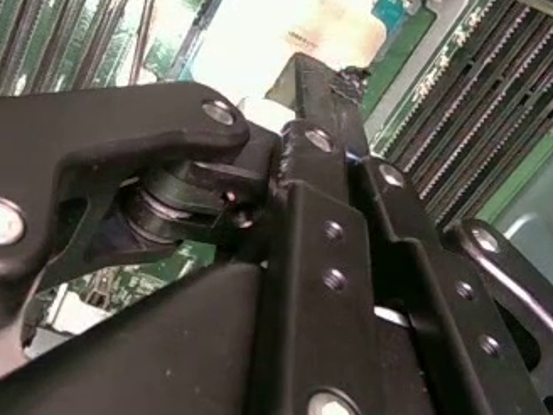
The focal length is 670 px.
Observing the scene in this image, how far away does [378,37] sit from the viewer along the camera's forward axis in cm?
17.4

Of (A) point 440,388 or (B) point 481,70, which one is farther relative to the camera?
(B) point 481,70

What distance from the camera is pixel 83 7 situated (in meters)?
0.17

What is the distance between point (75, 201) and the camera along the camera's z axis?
9.4 cm

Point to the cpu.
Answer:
(287, 22)

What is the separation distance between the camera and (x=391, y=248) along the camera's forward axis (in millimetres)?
107

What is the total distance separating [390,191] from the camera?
12.5cm

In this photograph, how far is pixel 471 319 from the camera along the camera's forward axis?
91 millimetres

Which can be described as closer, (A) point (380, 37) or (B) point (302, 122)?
(B) point (302, 122)

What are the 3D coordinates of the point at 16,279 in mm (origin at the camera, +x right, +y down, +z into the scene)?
(-26, 7, 66)

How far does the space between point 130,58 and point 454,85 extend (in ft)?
0.30

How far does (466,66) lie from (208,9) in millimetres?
73

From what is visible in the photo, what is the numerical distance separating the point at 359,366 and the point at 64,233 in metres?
0.05

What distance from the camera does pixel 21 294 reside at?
69 mm

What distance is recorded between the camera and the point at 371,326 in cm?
8.0

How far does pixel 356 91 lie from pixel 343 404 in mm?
100

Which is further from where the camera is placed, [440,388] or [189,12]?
[189,12]

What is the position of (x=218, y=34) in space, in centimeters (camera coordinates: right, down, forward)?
(-1.5, -4.6, 17.2)
